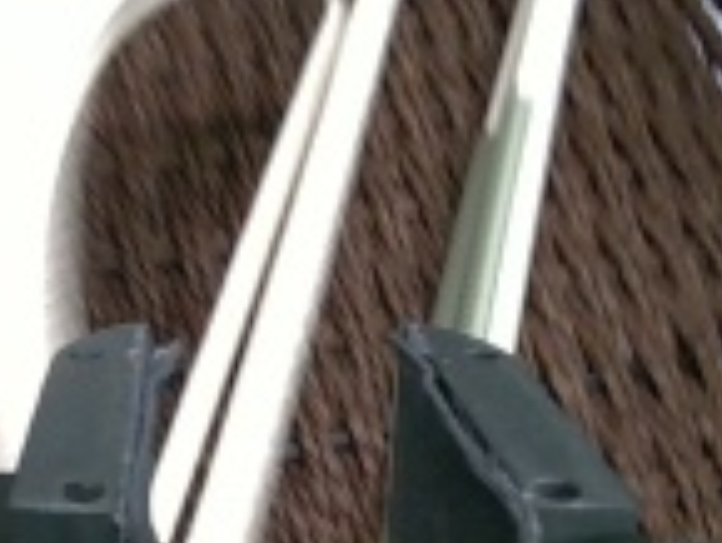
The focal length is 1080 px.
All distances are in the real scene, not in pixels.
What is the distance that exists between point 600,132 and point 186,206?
4.26 inches

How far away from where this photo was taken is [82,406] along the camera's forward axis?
8.7 centimetres

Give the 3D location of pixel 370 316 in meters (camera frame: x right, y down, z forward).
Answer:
(0.001, 0.010, 0.244)

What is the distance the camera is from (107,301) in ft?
0.744

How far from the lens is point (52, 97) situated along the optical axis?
6.20 inches

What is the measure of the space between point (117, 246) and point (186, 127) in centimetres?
3.7

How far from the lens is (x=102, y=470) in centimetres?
7.7

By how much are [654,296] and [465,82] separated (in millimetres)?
71

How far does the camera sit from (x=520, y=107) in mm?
277

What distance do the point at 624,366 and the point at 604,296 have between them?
0.059ft

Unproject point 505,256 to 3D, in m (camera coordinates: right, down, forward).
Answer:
(0.031, -0.003, 0.257)

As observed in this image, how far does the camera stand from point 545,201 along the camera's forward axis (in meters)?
0.272

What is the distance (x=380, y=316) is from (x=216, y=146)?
0.182 feet

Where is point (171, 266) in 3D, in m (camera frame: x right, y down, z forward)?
(-0.042, -0.001, 0.236)

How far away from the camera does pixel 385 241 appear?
0.254m

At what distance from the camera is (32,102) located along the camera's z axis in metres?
0.155

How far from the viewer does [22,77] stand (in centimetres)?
15.6
